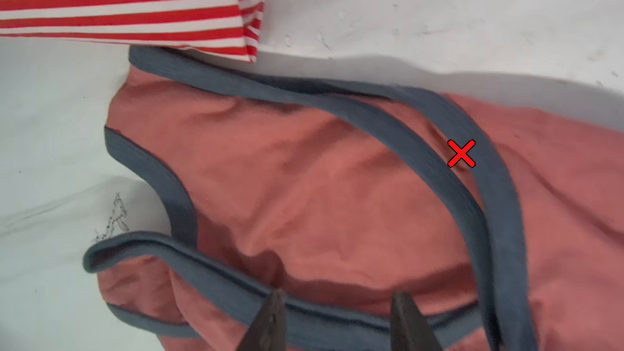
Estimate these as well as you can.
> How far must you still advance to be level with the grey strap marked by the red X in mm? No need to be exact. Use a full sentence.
Counting only the direction the gripper points, the grey strap marked by the red X is ahead of the jaw tips by 72 millimeters.
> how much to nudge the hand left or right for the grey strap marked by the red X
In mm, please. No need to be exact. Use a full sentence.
Centering the tool tip on the grey strap marked by the red X calls for a sideways translation of 59 millimeters right.
